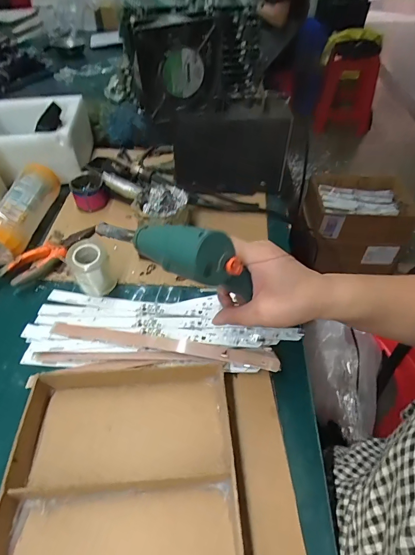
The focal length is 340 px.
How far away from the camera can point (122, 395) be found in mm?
377

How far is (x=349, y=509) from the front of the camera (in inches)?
12.97

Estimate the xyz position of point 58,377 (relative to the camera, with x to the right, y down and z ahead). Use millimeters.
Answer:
(-162, 109, 372)

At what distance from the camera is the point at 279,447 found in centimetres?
34.4

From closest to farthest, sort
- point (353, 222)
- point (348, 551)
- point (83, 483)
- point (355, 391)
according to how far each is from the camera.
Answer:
1. point (348, 551)
2. point (83, 483)
3. point (355, 391)
4. point (353, 222)

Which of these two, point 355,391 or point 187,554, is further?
point 355,391

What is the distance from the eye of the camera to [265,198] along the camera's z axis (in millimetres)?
615

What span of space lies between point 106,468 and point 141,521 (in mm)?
59

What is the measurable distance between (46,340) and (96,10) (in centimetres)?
156.1

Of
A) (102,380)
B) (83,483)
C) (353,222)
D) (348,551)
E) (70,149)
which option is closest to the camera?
(348,551)

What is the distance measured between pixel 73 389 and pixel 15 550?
0.14 meters

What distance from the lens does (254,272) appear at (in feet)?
1.02

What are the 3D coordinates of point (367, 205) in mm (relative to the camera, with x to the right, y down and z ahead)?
(608, -274, 1309)

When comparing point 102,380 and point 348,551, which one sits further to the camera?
point 102,380

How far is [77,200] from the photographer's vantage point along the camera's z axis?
0.57 m

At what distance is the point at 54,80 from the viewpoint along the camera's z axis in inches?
39.29

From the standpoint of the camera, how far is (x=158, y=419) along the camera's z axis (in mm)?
362

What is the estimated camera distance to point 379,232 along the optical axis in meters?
1.23

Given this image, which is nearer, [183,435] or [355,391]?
[183,435]

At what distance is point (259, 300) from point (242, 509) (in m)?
0.19

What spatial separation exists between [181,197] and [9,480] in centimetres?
40.4

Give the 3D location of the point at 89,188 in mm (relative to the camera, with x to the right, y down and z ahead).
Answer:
(-199, -151, 580)

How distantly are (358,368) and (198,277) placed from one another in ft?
2.20
